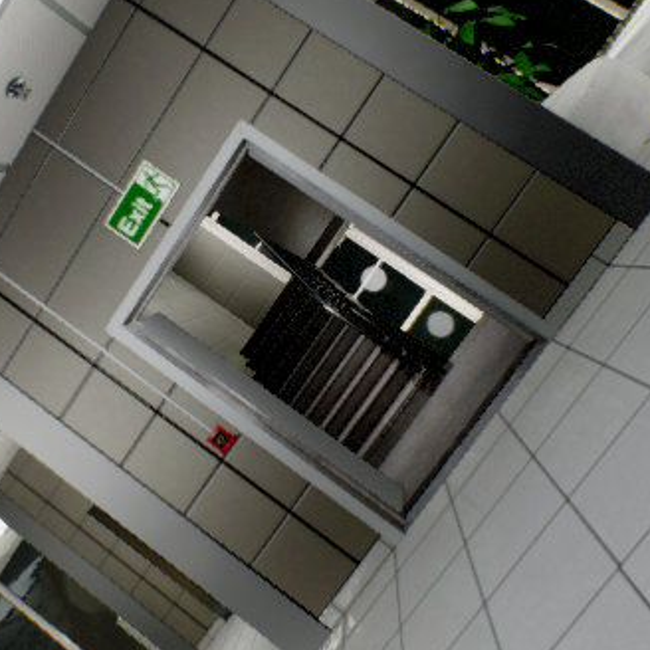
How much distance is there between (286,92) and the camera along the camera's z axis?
11.9 feet

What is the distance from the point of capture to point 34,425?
395 centimetres

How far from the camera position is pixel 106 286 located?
385cm

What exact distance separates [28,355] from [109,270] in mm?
789

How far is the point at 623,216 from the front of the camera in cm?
358

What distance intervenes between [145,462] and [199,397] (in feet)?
1.84

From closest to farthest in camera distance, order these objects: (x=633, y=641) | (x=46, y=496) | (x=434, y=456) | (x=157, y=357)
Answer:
(x=633, y=641) → (x=157, y=357) → (x=434, y=456) → (x=46, y=496)

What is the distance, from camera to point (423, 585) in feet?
10.4

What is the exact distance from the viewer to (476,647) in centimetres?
241

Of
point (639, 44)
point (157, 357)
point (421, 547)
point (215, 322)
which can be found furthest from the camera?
point (215, 322)

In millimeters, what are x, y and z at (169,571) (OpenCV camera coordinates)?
(-1922, 2941, 7757)

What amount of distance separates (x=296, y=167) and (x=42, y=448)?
2397 mm

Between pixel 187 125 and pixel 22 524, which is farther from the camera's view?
pixel 22 524

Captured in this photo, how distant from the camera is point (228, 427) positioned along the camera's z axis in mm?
3895

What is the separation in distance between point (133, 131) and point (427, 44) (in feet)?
5.91

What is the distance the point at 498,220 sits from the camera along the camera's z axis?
3649mm

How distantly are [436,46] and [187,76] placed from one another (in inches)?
57.6

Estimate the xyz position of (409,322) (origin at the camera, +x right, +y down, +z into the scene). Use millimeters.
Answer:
(1246, -95, 10104)

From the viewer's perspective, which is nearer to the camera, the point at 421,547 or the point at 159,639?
the point at 421,547

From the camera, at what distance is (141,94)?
3.69 metres

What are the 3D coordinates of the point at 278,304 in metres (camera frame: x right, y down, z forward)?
(-0.65, -0.30, 8.23)

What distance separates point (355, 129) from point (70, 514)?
6.38 metres
